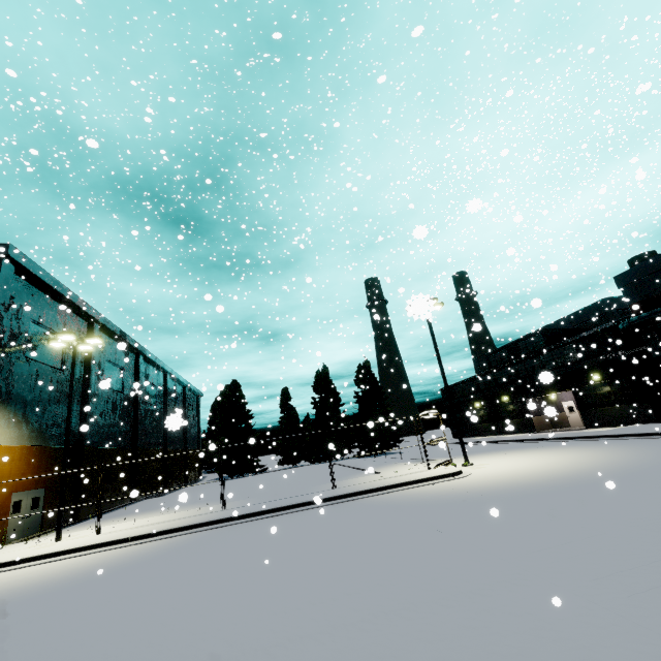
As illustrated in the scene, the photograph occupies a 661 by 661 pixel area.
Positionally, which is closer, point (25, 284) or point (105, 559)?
point (105, 559)

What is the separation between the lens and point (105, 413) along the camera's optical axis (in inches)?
1158

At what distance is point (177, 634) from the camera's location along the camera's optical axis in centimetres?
541

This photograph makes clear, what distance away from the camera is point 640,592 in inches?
176

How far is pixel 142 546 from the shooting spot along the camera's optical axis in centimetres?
1245

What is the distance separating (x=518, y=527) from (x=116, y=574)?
10.9 meters

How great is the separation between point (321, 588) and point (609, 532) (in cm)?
582

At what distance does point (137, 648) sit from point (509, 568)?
6238 mm

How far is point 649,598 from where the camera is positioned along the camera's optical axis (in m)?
4.29

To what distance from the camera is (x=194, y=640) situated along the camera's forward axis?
5121 millimetres

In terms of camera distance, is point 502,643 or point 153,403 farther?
point 153,403

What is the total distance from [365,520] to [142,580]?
6426 mm

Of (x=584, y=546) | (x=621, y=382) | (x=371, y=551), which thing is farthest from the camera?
(x=621, y=382)

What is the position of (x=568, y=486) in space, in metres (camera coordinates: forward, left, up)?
(10.71, -7.72, -5.07)

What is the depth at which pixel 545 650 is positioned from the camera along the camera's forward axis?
3682mm

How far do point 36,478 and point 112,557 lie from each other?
13556 mm

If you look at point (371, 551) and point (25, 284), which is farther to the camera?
point (25, 284)

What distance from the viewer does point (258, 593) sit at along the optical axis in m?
6.49

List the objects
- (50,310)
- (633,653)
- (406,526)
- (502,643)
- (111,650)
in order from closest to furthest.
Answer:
(633,653) < (502,643) < (111,650) < (406,526) < (50,310)

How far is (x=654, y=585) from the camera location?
4566mm

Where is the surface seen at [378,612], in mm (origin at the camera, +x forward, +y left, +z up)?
(5027, -731, -4297)

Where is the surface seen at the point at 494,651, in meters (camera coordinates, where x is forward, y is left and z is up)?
(3.80, -1.88, -3.69)

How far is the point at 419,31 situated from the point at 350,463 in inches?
1380
